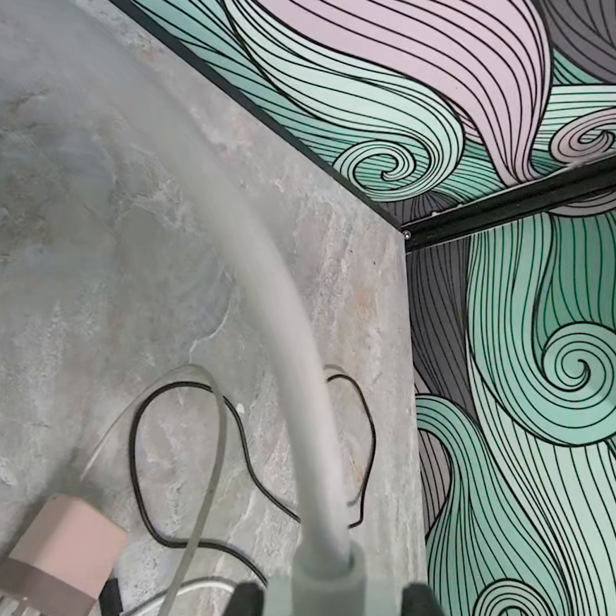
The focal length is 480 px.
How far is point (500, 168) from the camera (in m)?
0.60
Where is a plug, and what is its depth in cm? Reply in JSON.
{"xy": [55, 569], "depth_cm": 22.1}
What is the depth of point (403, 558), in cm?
53.3
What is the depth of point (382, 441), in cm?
53.2
